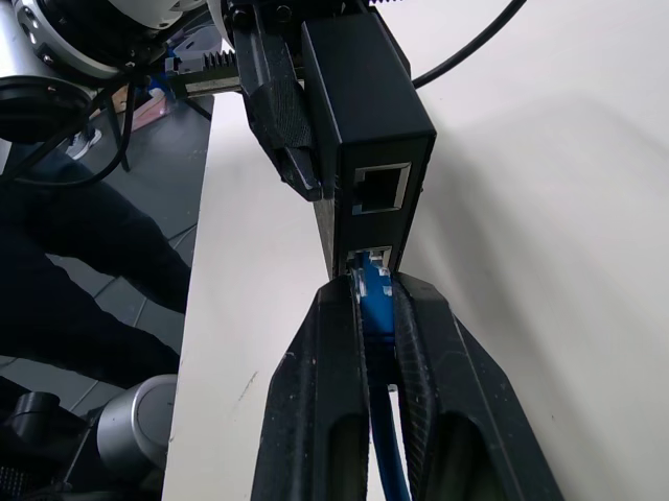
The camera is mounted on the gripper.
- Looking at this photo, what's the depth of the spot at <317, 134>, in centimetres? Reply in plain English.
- In this image, the depth of the spot at <317, 134> is roughly 10.0 cm.
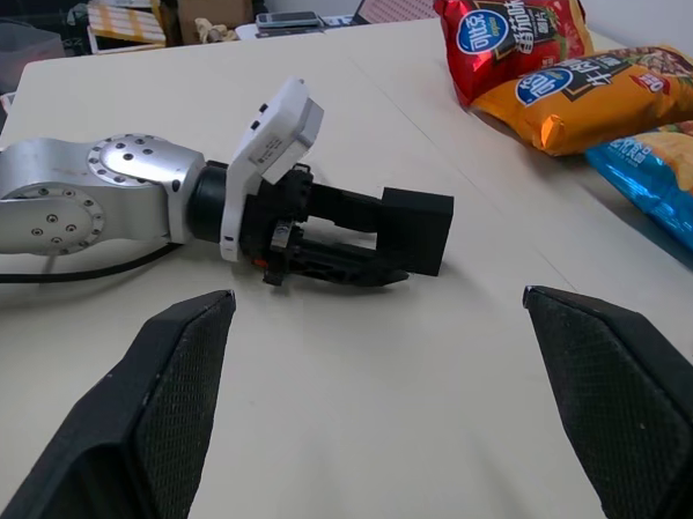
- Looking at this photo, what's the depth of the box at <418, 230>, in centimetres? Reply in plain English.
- In this image, the depth of the box at <418, 230> is roughly 27.7 cm.
